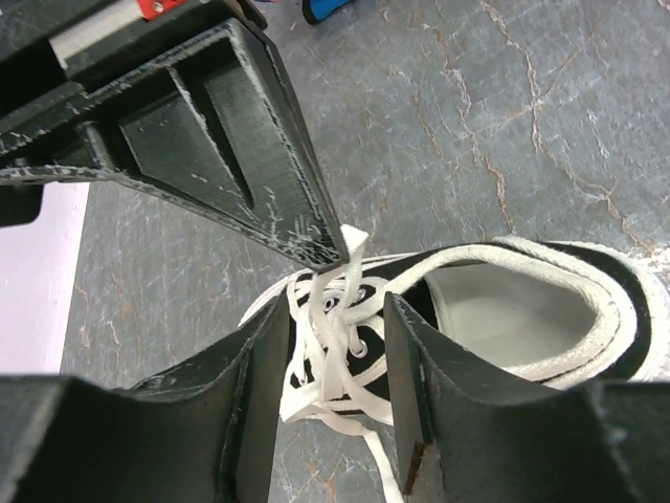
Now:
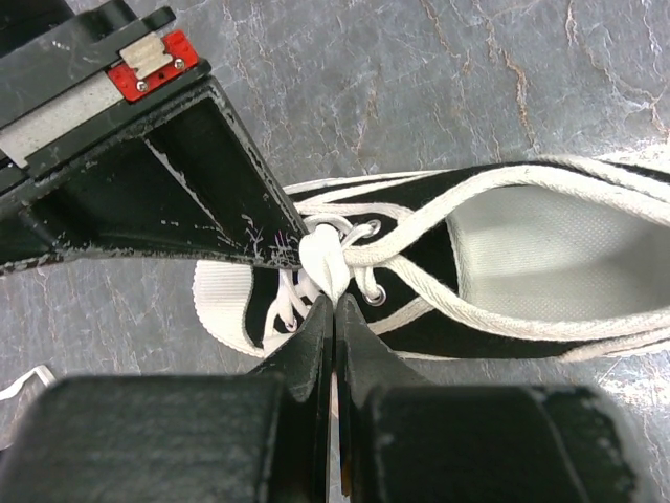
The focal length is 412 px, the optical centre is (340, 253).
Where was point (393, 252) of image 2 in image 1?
[370, 312]
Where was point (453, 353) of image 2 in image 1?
hidden
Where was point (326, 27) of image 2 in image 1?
[349, 144]
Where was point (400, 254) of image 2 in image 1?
[377, 314]
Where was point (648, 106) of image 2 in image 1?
[603, 198]
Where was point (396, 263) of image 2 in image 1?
[374, 322]
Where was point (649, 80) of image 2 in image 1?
[602, 177]
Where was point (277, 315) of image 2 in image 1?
[293, 373]
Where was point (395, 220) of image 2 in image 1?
[375, 288]
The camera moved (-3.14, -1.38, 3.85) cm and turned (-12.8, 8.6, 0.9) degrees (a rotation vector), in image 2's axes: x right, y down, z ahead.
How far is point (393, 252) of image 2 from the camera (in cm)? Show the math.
Match in image 1: (370, 312)
Lens distortion: small
Corrected for the turn = (370, 312) rotated by (12.8, -8.6, -0.9) degrees = (308, 219)
Shift in x = 308 - 393 = -85 px
Pixels from centre = 308 - 340 = -32 px
Depth = (focal length * move right - pixels from centre * move ahead) / shift = (412 * (-3.14) - (-32) * 3.85) / (-85) = (-1293.68 - (-123.2)) / (-85) = -1170.48 / (-85) = 13.8 cm
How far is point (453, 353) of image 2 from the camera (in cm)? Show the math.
Match in image 1: hidden, so can't triangulate
Depth by eye ≈ 15.1 cm
